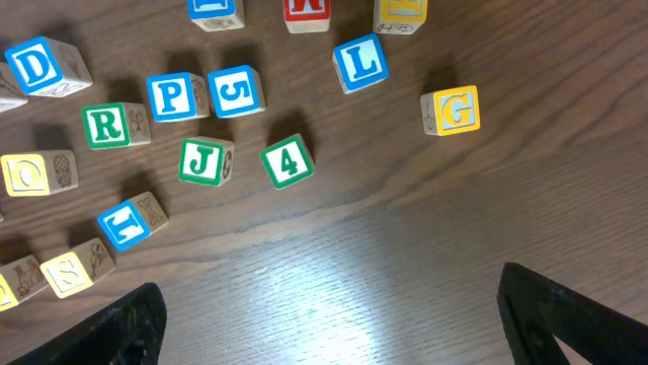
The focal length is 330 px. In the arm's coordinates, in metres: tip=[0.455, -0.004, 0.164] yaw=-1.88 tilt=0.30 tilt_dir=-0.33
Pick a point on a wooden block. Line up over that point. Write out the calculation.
Wooden block: pixel (38, 172)
Spot straight below the gripper: (320, 196)
Error right in the image ≈ -0.201 m
Error up in the image ≈ 0.023 m
Image right, in the arm's axes = (cos(yaw), sin(yaw)) = (cos(-1.88), sin(-1.88)) = (-0.304, -0.953)
Image up, in the arm's axes = (-sin(yaw), cos(yaw)) = (0.953, -0.304)
Move = error right × image right + error up × image up = -0.201 × (-0.304, -0.953) + 0.023 × (0.953, -0.304) = (0.083, 0.185) m
Goal = tip + move = (0.455, -0.004) + (0.083, 0.185) = (0.538, 0.181) m
Distance to move = √(0.083² + 0.185²) = 0.203 m
Already lined up (within 0.02 m)? 0.203 ≥ 0.02, so no
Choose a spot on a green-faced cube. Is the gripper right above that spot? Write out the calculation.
Green-faced cube: pixel (115, 122)
Spot straight below the gripper: (320, 196)
Error right in the image ≈ -0.141 m
Error up in the image ≈ 0.058 m
Image right, in the arm's axes = (cos(yaw), sin(yaw)) = (cos(-1.88), sin(-1.88)) = (-0.304, -0.953)
Image up, in the arm's axes = (-sin(yaw), cos(yaw)) = (0.953, -0.304)
Move = error right × image right + error up × image up = -0.141 × (-0.304, -0.953) + 0.058 × (0.953, -0.304) = (0.098, 0.117) m
Goal = tip + move = (0.455, -0.004) + (0.098, 0.117) = (0.553, 0.113) m
Distance to move = √(0.098² + 0.117²) = 0.153 m
Lined up (within 0.02 m)? 0.153 ≥ 0.02, so no
